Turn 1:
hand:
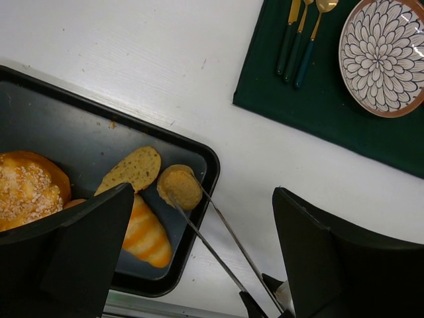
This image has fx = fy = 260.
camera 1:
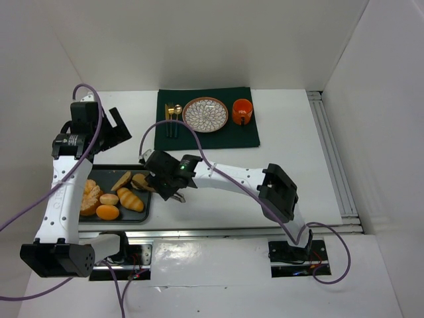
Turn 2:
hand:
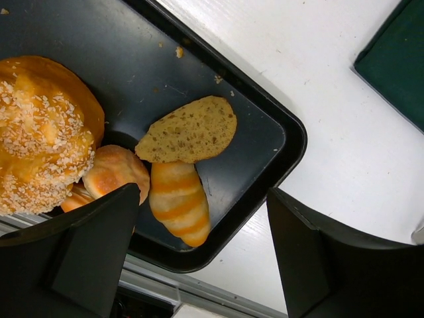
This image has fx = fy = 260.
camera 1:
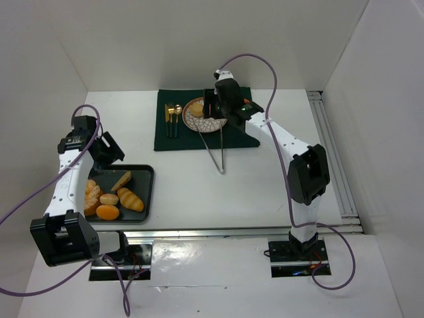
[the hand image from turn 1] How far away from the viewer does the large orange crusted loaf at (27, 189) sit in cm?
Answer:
approx. 27.6 cm
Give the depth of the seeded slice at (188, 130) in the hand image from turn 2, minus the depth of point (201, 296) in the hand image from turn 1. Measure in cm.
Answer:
-17.4 cm
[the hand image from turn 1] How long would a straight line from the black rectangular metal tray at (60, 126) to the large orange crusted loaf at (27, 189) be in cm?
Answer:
approx. 10.8 cm
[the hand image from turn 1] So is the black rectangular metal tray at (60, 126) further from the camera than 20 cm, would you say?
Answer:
yep
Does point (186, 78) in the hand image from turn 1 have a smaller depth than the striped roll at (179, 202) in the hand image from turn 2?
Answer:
nope
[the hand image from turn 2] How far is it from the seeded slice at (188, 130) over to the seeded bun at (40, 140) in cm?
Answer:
approx. 12.1 cm
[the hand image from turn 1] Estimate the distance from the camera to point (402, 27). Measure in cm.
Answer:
approx. 45.4 cm
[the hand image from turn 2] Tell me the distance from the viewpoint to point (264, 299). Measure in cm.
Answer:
approx. 41.0 cm
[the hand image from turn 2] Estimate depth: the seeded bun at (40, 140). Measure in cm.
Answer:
approx. 18.3 cm
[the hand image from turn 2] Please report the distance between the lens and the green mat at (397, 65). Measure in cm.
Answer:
approx. 27.3 cm
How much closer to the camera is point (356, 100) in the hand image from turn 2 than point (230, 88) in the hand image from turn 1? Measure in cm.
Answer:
11.5 cm
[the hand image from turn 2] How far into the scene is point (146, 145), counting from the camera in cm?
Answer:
approx. 25.1 cm
